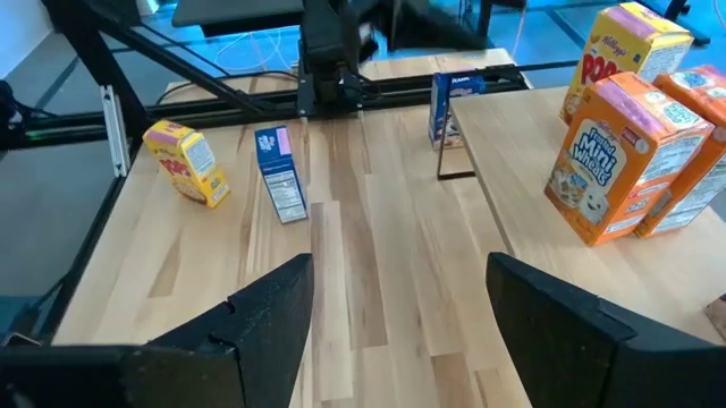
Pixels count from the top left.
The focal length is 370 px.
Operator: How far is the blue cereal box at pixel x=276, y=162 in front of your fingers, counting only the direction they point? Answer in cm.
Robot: That'd be 34.9 cm.
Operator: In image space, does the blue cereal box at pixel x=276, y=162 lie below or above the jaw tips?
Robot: In the shot, the blue cereal box at pixel x=276, y=162 is above the jaw tips.
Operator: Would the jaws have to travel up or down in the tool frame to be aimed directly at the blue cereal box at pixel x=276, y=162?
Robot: Go down.
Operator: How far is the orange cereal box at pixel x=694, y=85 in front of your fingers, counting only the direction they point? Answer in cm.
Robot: That'd be 17.7 cm.
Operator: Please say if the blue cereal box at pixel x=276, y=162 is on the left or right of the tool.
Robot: Left.
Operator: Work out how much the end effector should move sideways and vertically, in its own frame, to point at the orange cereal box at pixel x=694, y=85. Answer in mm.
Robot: It's 220 mm right and 44 mm up.
